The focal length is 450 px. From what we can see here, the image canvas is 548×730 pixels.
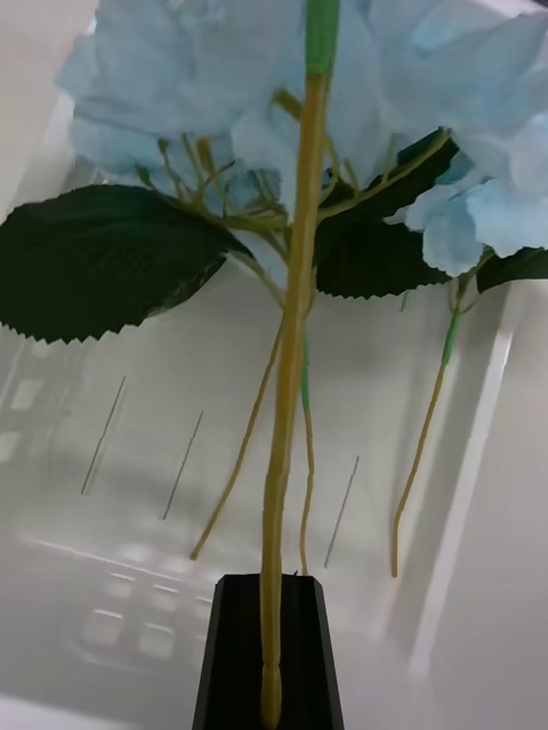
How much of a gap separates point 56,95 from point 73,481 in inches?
9.75

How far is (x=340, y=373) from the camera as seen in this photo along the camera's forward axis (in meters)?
0.30

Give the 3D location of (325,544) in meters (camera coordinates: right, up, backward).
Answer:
(0.035, -0.116, -0.288)

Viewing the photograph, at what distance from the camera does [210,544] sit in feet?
0.90

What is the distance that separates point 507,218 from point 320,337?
0.437 feet

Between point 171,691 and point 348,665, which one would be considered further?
point 348,665

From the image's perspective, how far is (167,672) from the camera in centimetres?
19.3

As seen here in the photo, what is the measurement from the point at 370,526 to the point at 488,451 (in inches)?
4.24

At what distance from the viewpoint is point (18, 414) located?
20.8 cm

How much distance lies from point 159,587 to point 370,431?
16.2cm

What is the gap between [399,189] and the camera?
0.633 ft

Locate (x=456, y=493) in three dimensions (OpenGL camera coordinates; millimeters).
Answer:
(115, -80, -278)

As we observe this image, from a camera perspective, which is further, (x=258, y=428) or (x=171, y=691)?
(x=258, y=428)

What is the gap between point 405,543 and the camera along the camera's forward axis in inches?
11.64

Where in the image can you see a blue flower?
(284,102)

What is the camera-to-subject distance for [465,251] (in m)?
0.20

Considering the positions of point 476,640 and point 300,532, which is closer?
point 300,532

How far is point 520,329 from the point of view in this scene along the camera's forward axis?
33.9 centimetres
